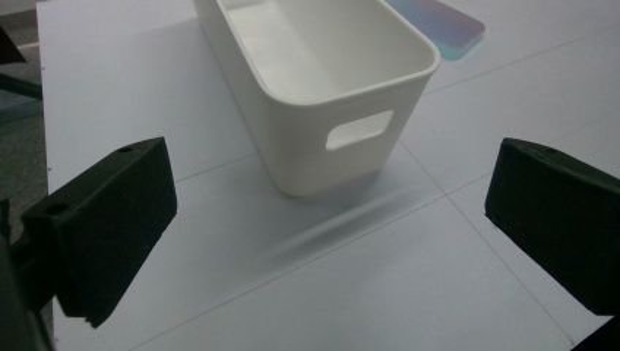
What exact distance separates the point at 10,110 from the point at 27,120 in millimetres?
58

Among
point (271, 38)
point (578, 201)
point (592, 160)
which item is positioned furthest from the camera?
point (271, 38)

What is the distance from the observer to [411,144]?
255 mm

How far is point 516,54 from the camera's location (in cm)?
33.1

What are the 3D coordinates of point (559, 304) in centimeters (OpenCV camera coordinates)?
(14.9, 7.7, 18.8)

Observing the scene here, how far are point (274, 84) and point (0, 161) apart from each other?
47.85 inches

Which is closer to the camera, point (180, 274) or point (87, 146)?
point (180, 274)

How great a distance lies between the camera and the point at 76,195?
0.06m

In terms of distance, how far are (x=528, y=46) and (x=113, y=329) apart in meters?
0.45

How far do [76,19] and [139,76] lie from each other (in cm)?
12.7

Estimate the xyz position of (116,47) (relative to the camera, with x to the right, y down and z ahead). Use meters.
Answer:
(-0.189, -0.125, 0.308)

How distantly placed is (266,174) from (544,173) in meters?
0.18

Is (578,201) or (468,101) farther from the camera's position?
(468,101)

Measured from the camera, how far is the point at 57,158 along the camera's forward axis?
0.755ft

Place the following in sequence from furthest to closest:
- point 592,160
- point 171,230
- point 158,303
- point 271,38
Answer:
point 271,38 → point 592,160 → point 171,230 → point 158,303

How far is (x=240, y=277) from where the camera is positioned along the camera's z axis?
189 mm

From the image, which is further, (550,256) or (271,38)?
(271,38)

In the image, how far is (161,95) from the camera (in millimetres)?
273

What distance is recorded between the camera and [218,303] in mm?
180

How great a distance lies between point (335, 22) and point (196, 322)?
0.766ft

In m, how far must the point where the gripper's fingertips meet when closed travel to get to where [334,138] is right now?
0.15

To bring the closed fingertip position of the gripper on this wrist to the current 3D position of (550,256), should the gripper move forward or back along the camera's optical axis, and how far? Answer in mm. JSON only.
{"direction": "back", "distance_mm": 37}

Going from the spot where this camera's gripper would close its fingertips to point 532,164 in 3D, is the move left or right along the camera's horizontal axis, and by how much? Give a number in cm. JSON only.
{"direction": "right", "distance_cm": 4.7}

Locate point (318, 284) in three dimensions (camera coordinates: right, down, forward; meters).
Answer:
(0.005, 0.065, 0.189)

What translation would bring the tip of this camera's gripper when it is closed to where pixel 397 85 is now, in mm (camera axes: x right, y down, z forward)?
(37, -39, 45)

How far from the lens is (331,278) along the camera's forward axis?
19.1 centimetres

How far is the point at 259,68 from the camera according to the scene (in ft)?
0.97
